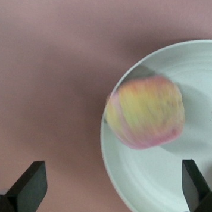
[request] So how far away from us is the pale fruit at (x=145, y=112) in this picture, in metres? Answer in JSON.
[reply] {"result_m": 0.214}
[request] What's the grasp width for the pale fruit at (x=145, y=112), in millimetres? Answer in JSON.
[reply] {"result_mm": 80}
